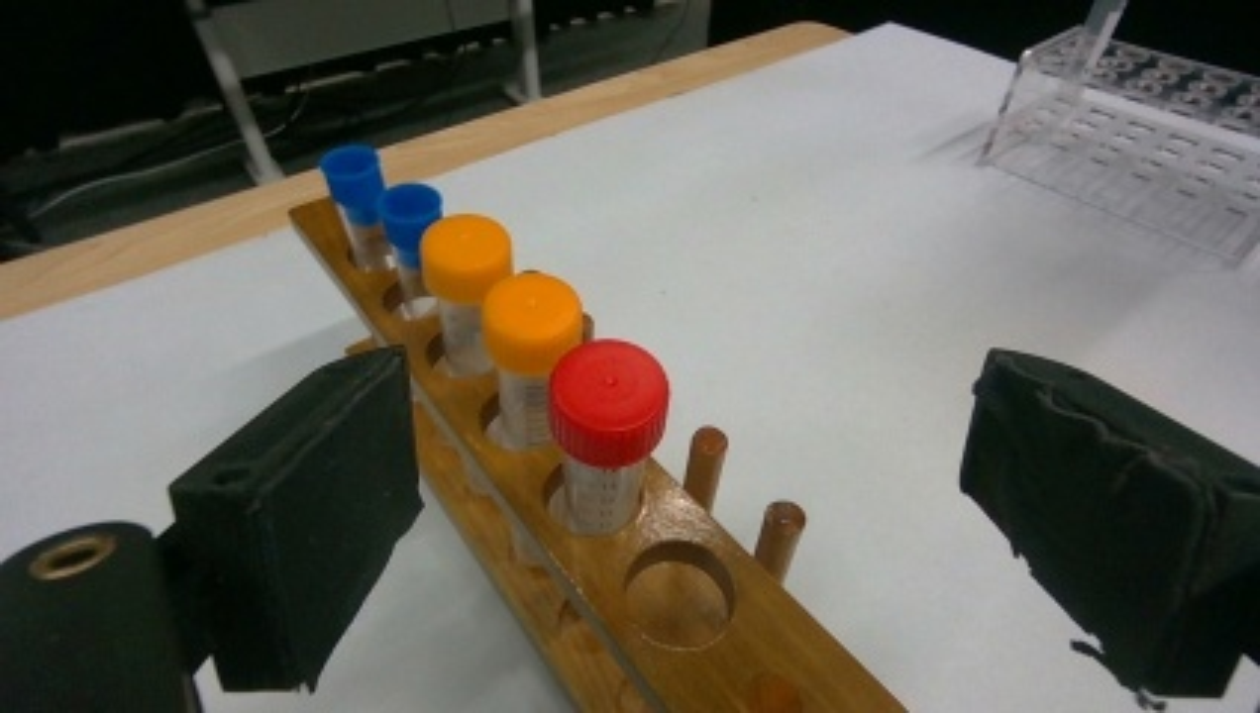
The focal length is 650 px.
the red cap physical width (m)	0.02
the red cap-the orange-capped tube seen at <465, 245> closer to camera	red cap
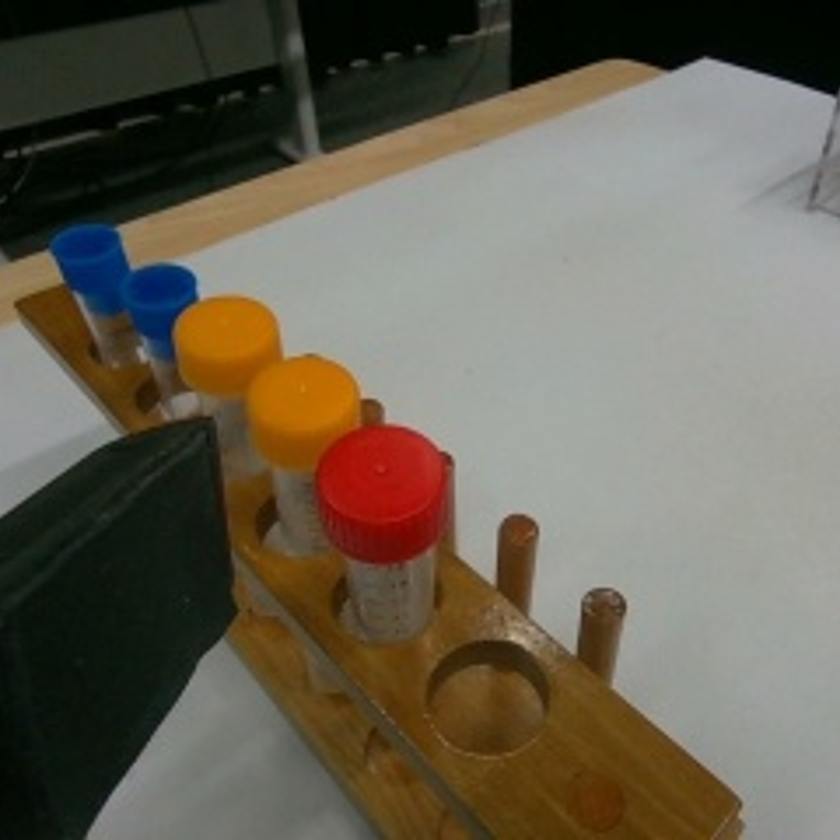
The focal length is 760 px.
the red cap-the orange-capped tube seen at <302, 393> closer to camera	red cap
